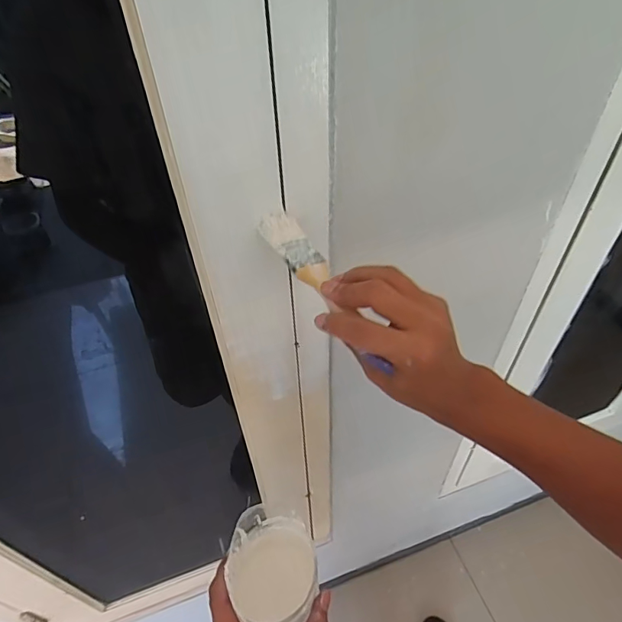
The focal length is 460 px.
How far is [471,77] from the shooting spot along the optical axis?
49.9 centimetres

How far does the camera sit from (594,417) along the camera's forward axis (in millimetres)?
1236

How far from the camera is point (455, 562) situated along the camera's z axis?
1474mm

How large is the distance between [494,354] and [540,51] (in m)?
0.44

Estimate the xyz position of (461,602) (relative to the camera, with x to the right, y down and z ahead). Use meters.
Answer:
(0.459, 0.891, 1.406)

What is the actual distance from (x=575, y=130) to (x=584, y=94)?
0.04m

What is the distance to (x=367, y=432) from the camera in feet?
4.60

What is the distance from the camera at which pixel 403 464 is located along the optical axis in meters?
1.40

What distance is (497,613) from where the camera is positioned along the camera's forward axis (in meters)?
1.39

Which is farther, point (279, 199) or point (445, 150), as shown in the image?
point (445, 150)

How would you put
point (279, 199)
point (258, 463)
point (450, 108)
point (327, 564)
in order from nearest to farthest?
point (279, 199), point (450, 108), point (258, 463), point (327, 564)

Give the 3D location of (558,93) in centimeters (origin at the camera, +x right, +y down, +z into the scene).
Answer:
(25.5, -22.4, 47.3)

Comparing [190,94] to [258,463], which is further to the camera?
[258,463]

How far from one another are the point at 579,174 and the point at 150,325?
928 mm

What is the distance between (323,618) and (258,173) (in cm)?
40.0

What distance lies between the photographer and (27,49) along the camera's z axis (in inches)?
30.25

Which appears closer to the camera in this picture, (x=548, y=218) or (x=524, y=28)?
(x=524, y=28)

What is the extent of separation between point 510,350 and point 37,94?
92.3cm

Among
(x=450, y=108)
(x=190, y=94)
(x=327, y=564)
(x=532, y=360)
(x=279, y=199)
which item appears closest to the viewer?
(x=190, y=94)

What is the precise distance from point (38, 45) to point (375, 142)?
2.059 ft

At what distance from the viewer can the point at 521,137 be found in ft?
1.69

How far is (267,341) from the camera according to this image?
1.729ft

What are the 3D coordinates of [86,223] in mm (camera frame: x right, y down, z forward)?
(-454, -177, 932)
